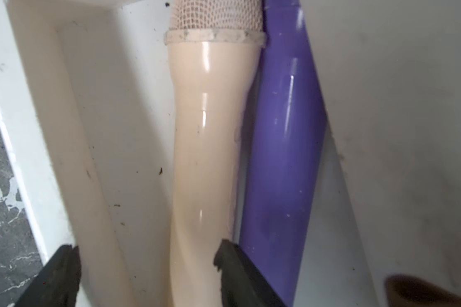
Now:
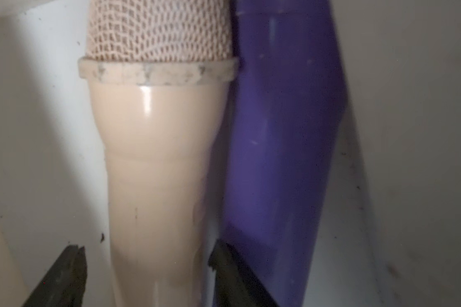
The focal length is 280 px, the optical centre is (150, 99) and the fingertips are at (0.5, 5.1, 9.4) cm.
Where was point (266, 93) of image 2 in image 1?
[282, 59]
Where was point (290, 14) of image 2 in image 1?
[297, 6]
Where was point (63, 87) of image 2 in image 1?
[142, 59]
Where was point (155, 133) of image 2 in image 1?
[215, 73]
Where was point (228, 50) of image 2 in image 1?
[261, 27]
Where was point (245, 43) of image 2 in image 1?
[270, 26]
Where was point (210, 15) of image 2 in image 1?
[251, 4]
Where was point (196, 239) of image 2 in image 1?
[236, 155]
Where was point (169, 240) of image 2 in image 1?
[219, 150]
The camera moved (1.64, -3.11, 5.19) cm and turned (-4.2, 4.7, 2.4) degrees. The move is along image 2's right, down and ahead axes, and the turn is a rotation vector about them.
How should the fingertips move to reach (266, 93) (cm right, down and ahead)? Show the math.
Match in image 1: (282, 59)
Lens distortion: small
Corrected for the turn = (282, 59) rotated by (4.2, -4.7, -2.4) degrees = (254, 35)
Parallax in y = 35 − 93 = -58 px
Pixels from centre = 35 − 99 = -64 px
Depth = (focal length × move down − pixels from centre × move ahead) / parallax = (280 × (-3.11) − (-64) × 5.19) / (-58) = (-870.8 − (-332.16)) / (-58) = -538.64 / (-58) = 9.3 cm
Right of the camera = (x − centre x) × depth / focal length = (266 − 150) × 9.3 / 280 = 3.9 cm
Down from the camera = (y − centre y) × depth / focal length = (93 − 99) × 9.3 / 280 = -0.2 cm
Offset = (right, down, depth) − fingertips = (3.9, -0.2, 9.3) − (0.5, 5.1, 9.4) = (3.4, -5.3, -0.1) cm
Between the fingers? no
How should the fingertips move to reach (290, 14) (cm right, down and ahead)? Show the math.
Match in image 1: (297, 6)
Lens distortion: small, but non-square pixels can throw off triangulation
Estimated depth ≈ 7.8 cm
Right of the camera ≈ 3.9 cm
Down from the camera ≈ -2.2 cm
Offset = (right, down, depth) − fingertips = (3.9, -2.2, 7.8) − (0.5, 5.1, 9.4) = (3.4, -7.3, -1.6) cm
Between the fingers? no
